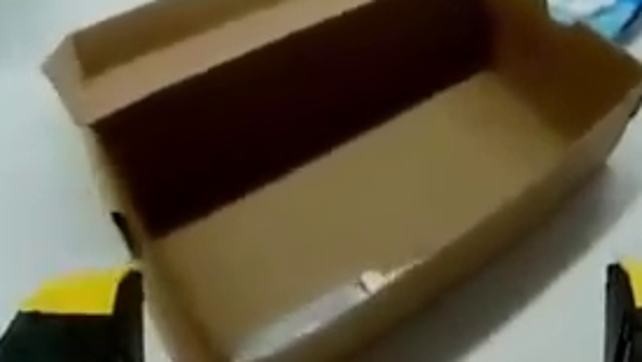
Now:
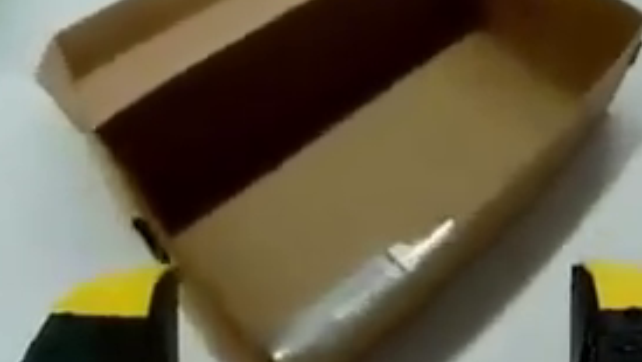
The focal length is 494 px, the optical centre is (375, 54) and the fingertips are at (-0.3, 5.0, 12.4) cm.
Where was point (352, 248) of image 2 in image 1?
[330, 269]
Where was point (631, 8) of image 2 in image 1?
[633, 59]
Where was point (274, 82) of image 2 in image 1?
[274, 100]
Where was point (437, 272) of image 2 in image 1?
[404, 302]
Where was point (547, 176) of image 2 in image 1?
[534, 218]
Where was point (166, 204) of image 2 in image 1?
[153, 205]
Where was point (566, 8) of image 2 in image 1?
[569, 54]
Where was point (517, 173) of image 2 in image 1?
[494, 211]
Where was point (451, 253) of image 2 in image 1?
[420, 284]
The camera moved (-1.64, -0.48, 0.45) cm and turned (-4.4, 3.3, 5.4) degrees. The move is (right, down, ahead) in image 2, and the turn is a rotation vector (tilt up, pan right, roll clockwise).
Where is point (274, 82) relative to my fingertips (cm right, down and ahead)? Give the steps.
Match in image 1: (274, 100)
Lens distortion: small
Without the rotation = (274, 100) rotated by (4.4, -3.3, -5.4) degrees = (248, 73)
Disparity in x = 248 - 274 = -26 px
Pixels from centre = 248 - 375 = -127 px
Depth = (focal length * move right - pixels from centre * move ahead) / disparity = (494 * (-1.64) - (-127) * 0.45) / (-26) = (-810.16 - (-57.15)) / (-26) = -753.01 / (-26) = 29.0 cm
Right of the camera ≈ -6.1 cm
Down from the camera ≈ 1.7 cm
From the fingertips = (right, down, depth) - fingertips = (-6.1, 1.7, 29.0) - (-0.3, 5.0, 12.4) = (-5.8, -3.3, 16.6) cm
Between the fingers? no
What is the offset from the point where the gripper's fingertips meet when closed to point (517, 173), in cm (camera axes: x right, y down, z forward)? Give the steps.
Match in image 1: (494, 211)
Lens distortion: small
Without the rotation = (494, 211) rotated by (4.4, -3.3, -5.4) degrees = (474, 158)
Disparity in x = 474 - 517 = -43 px
Pixels from centre = 474 - 375 = 99 px
Depth = (focal length * move right - pixels from centre * move ahead) / disparity = (494 * (-1.64) - 99 * 0.45) / (-43) = (-810.16 - 44.55) / (-43) = -854.71 / (-43) = 19.9 cm
Right of the camera ≈ 6.0 cm
Down from the camera ≈ 5.1 cm
From the fingertips = (right, down, depth) - fingertips = (6.0, 5.1, 19.9) - (-0.3, 5.0, 12.4) = (6.3, 0.1, 7.5) cm
Between the fingers? no
